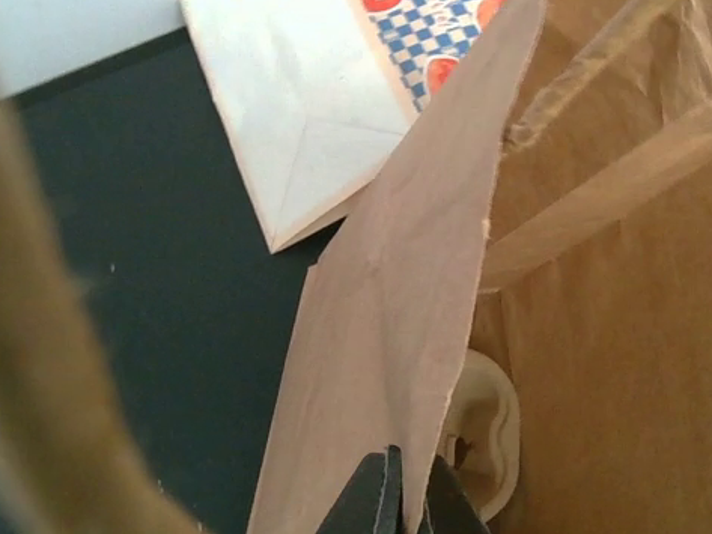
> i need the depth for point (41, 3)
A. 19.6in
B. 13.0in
A.
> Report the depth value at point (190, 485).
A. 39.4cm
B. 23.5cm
A.
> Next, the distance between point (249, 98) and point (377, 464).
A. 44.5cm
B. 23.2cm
A.
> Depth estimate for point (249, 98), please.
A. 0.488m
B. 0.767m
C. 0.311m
A.
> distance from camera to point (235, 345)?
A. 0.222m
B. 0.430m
B.
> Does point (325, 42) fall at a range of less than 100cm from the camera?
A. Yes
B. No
A.
